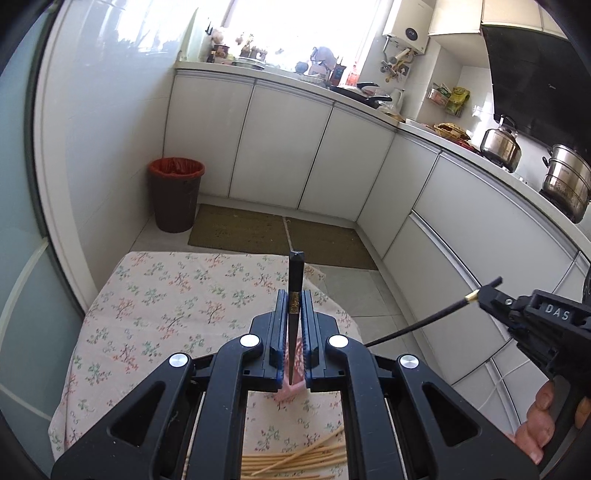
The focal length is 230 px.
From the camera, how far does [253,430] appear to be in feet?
0.881

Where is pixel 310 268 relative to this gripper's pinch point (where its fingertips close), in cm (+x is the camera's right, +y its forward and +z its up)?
(4.6, 58.0, -5.1)

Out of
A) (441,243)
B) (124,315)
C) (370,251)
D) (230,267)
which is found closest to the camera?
(124,315)

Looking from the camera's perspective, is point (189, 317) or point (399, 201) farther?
point (399, 201)

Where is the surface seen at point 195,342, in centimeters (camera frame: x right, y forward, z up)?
(-19.0, 37.2, -19.1)

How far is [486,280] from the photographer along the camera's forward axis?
1.826 feet

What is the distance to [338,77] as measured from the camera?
131.8 cm

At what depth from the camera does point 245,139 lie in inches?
40.90

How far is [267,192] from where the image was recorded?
125.2cm

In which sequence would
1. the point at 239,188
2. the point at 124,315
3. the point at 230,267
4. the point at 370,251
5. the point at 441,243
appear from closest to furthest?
the point at 124,315 → the point at 230,267 → the point at 441,243 → the point at 239,188 → the point at 370,251

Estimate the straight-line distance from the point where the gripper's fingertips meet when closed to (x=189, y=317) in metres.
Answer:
0.373

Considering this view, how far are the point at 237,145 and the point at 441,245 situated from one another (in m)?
1.047

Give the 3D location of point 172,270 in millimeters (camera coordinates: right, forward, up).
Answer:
(-294, 483, -69)

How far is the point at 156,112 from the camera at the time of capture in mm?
740

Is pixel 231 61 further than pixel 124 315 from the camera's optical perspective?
Yes

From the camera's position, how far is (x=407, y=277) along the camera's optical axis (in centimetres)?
95.6

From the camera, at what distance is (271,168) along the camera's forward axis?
45.61 inches

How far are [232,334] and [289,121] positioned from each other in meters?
0.987

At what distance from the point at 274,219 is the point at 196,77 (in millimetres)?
910

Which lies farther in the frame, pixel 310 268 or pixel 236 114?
pixel 236 114

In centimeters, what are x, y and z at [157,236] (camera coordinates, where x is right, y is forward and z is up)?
(-64.6, 92.6, 2.4)

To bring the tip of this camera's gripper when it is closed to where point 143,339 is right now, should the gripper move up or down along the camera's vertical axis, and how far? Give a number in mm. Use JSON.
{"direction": "down", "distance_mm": 150}

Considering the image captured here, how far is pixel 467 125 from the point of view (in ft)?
3.575

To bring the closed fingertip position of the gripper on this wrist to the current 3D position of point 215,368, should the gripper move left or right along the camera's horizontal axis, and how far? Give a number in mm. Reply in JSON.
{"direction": "left", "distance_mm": 25}

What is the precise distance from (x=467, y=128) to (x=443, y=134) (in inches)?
12.24

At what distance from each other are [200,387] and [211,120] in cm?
115.3

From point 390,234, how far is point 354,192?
14.15 inches
